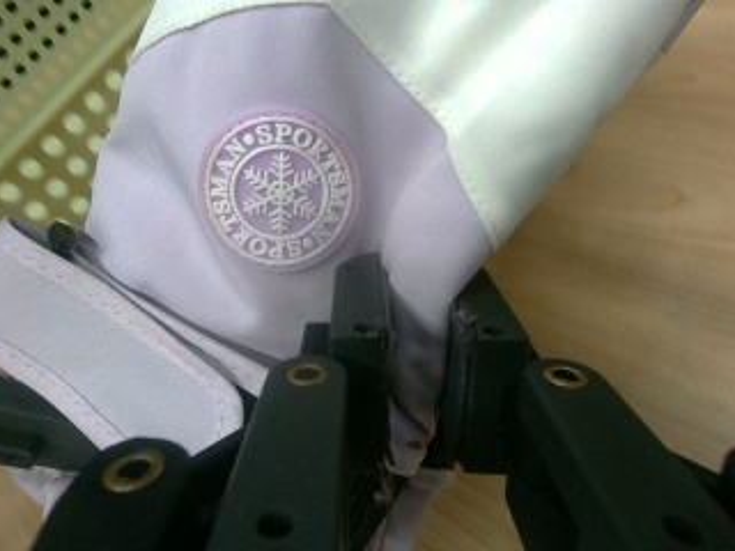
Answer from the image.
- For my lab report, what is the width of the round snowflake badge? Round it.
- about 3 centimetres
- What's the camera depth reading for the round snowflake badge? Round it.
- about 9 centimetres
